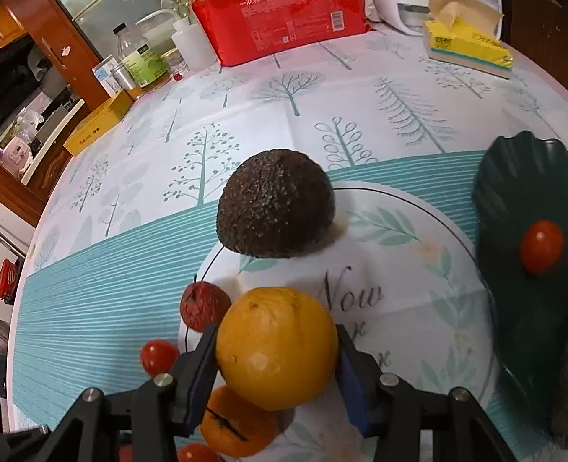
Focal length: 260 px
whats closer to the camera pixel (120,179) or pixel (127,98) pixel (120,179)
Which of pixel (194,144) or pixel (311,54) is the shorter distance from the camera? pixel (194,144)
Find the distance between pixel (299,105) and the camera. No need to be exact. 0.25 metres
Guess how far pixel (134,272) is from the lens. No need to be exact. 0.19 metres
